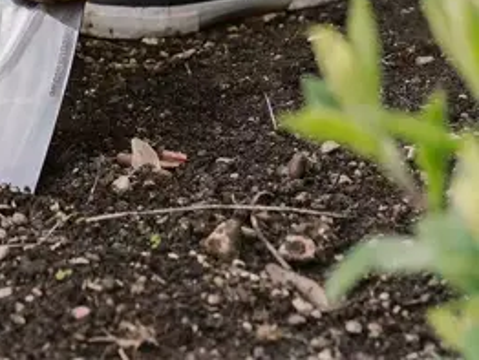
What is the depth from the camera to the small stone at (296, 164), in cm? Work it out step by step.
Opposite edges: (296, 153), (296, 179)
Physical size across the line of sight ≈ 2.3 cm
Apparent size = 179 − 153 = 26 px
Focal length ≈ 3510 px
Distance = focal length × physical size / apparent size = 3510 × 2.3 / 26 = 310.5 cm
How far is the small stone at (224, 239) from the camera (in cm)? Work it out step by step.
Opposite edges: (223, 220), (223, 259)
Physical size across the line of sight ≈ 3.3 cm
Apparent size = 259 − 220 = 39 px
Distance = focal length × physical size / apparent size = 3510 × 3.3 / 39 = 297.0 cm
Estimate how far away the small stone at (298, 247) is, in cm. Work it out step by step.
Opposite edges: (278, 249), (317, 249)
Physical size across the line of sight ≈ 3.2 cm
Apparent size = 317 − 278 = 39 px
Distance = focal length × physical size / apparent size = 3510 × 3.2 / 39 = 288.0 cm
